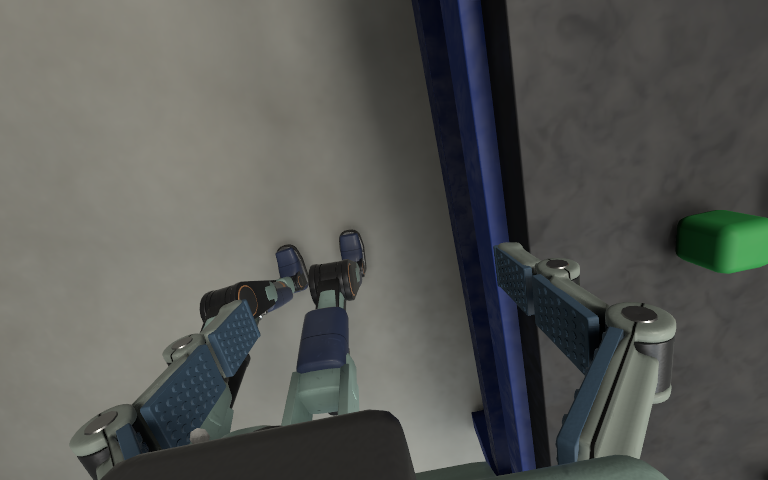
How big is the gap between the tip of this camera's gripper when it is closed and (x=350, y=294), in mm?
526

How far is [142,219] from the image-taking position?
3.700 feet

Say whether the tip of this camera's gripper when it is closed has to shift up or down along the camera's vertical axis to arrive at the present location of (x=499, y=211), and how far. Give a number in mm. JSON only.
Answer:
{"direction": "up", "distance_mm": 61}

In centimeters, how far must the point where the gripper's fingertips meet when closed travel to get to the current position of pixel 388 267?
104.8

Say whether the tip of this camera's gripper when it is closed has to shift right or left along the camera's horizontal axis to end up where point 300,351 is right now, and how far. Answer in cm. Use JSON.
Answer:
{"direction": "left", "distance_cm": 13.8}

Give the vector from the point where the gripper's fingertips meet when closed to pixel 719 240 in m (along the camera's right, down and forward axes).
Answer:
(0.286, -0.029, 0.082)

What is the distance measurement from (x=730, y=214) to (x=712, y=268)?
0.051m

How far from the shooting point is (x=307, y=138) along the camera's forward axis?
1059 mm

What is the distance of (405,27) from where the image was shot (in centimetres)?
96.8

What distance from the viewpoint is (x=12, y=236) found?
1133mm

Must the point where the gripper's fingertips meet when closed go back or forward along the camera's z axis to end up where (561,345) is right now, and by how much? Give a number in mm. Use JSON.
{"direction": "back", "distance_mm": 57}

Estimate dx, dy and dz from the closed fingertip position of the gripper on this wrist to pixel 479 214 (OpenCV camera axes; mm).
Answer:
(121, -60, 193)

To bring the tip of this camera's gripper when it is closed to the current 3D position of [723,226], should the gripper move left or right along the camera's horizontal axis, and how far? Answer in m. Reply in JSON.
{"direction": "right", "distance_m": 0.288}

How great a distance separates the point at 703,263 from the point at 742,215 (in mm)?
49

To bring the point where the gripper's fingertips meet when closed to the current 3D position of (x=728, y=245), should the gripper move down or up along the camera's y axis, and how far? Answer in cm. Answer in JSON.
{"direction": "up", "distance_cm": 2.4}

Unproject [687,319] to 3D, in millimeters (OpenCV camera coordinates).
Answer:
(326, 85, 324)

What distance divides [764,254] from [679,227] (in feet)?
0.181

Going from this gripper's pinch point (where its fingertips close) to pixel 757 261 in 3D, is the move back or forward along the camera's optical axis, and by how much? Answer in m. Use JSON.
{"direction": "forward", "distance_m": 0.080}

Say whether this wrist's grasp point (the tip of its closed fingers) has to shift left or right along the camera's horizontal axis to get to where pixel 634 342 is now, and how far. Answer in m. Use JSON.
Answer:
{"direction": "right", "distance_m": 0.077}

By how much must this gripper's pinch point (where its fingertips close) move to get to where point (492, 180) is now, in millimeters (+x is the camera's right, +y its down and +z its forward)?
(123, -93, 154)
